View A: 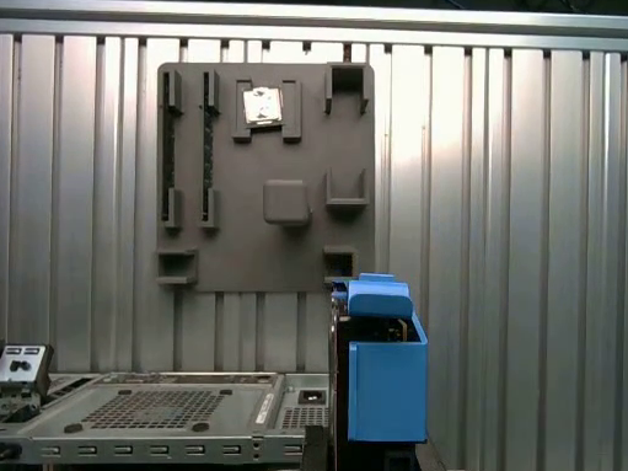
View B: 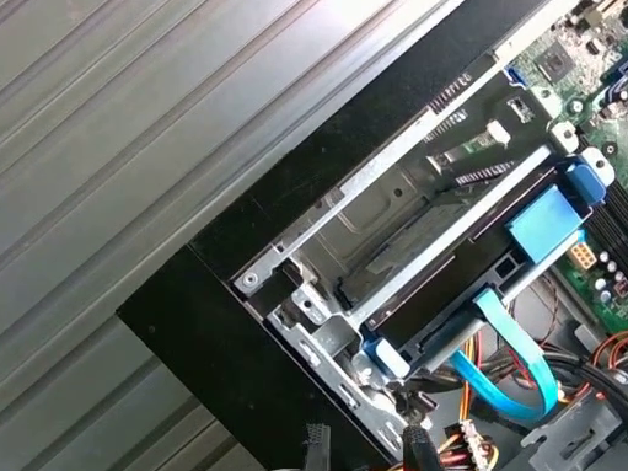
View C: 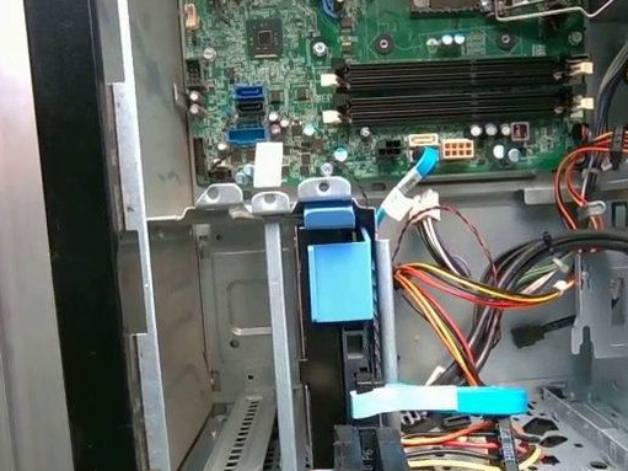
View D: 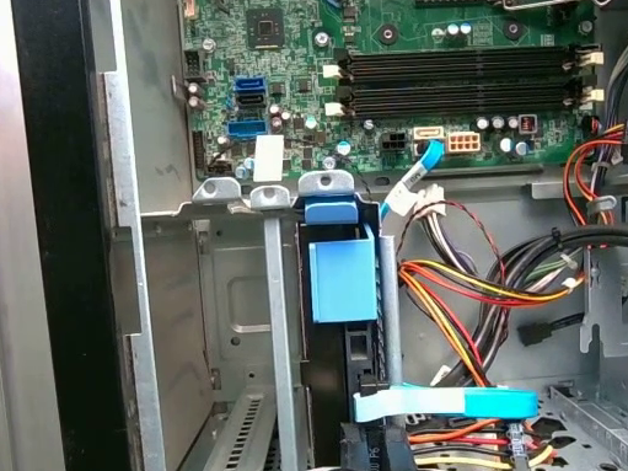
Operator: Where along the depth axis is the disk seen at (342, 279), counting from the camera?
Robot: 15.4 centimeters.
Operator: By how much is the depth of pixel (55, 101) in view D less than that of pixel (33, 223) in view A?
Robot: 34.6 centimeters.
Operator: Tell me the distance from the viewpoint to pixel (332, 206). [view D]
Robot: 14.9 centimeters.
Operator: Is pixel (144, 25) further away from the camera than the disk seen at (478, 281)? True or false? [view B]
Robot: True.
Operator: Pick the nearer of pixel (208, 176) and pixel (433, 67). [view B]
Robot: Pixel (433, 67).
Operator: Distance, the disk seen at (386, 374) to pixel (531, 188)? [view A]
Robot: 42.0 centimeters.
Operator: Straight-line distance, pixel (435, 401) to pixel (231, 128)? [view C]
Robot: 20.5 centimeters.
